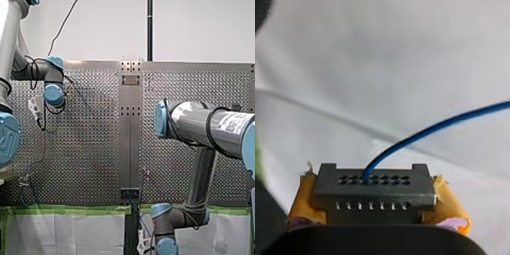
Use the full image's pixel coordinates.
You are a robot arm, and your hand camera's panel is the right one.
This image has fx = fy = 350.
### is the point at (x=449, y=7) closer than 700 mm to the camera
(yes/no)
Yes.

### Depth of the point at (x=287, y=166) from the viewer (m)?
0.522 m.

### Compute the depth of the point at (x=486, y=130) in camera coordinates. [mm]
353 mm.

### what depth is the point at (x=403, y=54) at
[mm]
359 mm.

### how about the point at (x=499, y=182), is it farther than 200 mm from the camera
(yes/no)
Yes.

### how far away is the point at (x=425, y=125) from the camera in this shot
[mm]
386 mm.

